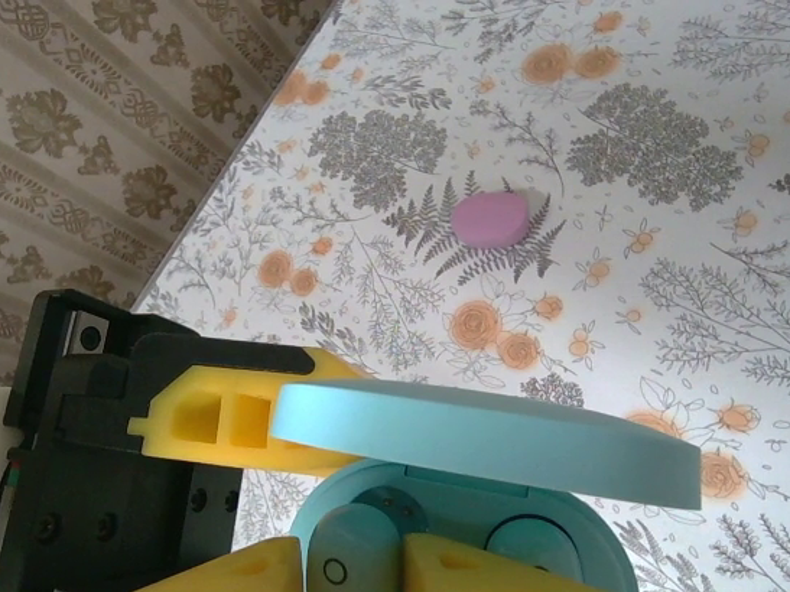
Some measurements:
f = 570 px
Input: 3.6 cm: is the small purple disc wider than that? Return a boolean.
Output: true
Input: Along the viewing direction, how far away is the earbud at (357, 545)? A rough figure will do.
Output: 9 cm
